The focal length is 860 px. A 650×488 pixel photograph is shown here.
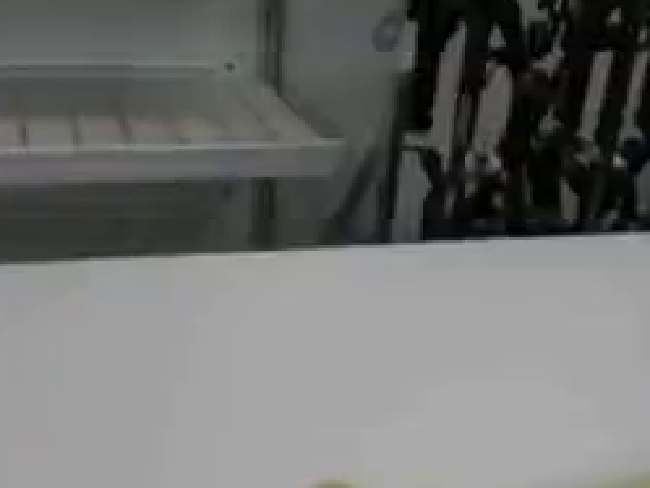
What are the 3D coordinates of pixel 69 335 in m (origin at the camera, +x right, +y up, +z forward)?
(-0.131, -0.047, 0.429)

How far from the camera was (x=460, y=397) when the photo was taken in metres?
0.409

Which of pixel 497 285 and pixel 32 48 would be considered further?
pixel 32 48

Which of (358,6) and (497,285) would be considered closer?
(497,285)

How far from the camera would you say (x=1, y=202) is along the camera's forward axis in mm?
1243

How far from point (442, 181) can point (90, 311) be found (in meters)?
0.816

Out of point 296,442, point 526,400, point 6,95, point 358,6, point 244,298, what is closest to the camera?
point 296,442

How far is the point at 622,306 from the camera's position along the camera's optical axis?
529 mm

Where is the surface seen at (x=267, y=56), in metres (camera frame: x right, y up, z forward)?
(-0.089, 0.276, 1.314)

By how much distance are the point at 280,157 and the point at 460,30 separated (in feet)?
1.217

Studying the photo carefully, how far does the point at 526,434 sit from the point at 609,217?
1.039 metres

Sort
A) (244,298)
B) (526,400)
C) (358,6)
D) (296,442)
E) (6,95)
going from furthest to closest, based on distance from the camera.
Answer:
(358,6)
(6,95)
(244,298)
(526,400)
(296,442)

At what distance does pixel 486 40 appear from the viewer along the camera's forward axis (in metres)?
1.160

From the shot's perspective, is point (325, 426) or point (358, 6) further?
point (358, 6)

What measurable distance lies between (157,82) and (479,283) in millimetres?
804

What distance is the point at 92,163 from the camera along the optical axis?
93.2cm

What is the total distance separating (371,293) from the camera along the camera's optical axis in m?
0.511

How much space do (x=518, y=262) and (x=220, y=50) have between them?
2.796ft

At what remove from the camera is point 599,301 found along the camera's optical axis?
1.751 feet

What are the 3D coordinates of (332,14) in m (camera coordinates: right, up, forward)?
(0.008, 0.321, 1.263)

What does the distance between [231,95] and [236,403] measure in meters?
0.864

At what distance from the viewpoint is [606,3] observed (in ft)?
3.987

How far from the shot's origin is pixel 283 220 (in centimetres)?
143.5
